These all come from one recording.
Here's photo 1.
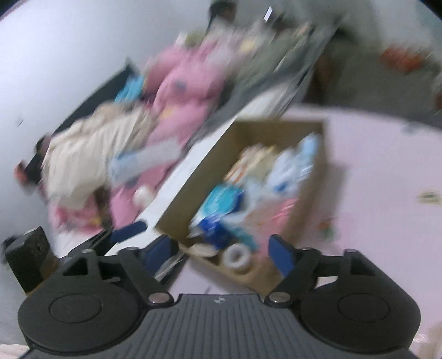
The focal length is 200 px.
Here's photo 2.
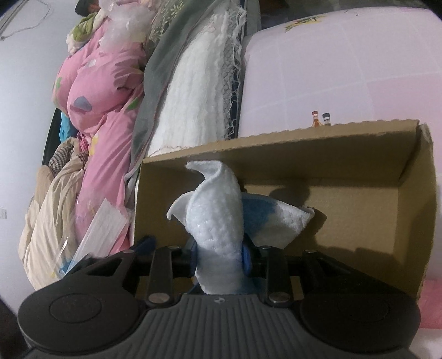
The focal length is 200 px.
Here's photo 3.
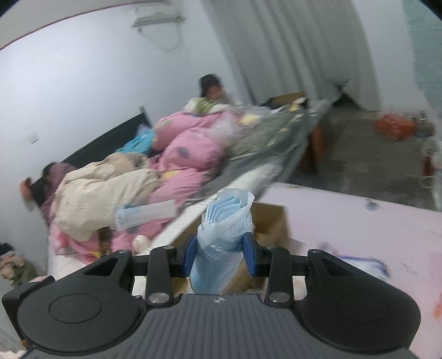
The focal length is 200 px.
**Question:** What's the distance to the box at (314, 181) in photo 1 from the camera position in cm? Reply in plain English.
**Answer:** It's roughly 31.8 centimeters from the lens.

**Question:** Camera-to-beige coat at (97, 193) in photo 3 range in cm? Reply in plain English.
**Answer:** Approximately 61.5 centimeters.

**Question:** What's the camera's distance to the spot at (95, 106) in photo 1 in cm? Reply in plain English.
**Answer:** It's 168.5 centimeters away.

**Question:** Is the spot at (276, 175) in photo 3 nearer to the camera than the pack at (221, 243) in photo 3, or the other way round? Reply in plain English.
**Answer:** The pack at (221, 243) in photo 3, it seems.

